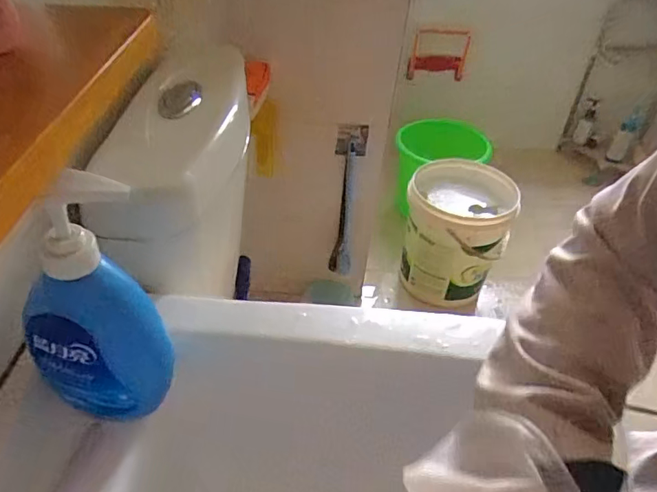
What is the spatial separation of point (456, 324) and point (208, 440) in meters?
0.259

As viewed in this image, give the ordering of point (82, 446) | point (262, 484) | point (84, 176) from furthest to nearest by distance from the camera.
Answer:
point (262, 484) → point (82, 446) → point (84, 176)

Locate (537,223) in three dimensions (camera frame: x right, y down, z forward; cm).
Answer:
(72.4, -7.8, 182.4)

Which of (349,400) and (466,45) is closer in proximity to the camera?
(349,400)

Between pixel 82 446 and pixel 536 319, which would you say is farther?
pixel 82 446

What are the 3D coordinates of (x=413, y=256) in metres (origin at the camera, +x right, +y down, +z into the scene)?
(0.262, 0.033, 1.615)

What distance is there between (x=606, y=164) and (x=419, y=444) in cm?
230.3

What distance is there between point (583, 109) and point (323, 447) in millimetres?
2332

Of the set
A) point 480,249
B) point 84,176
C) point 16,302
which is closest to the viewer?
point 84,176

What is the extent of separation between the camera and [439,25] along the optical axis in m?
2.012

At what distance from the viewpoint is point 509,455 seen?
27.3cm

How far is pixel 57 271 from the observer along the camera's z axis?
32.4 centimetres

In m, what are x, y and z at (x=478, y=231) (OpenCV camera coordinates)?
(0.422, -0.040, 1.475)

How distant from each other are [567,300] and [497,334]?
0.173m

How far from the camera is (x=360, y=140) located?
132.9 cm

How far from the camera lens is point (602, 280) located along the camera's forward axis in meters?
0.322

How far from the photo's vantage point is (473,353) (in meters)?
0.473

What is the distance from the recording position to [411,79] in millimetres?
2257

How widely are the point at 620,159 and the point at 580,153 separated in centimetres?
16.7

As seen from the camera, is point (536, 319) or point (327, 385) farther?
point (327, 385)

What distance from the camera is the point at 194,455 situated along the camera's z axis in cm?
47.4

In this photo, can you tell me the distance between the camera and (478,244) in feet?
4.947

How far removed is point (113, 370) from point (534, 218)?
5.556ft
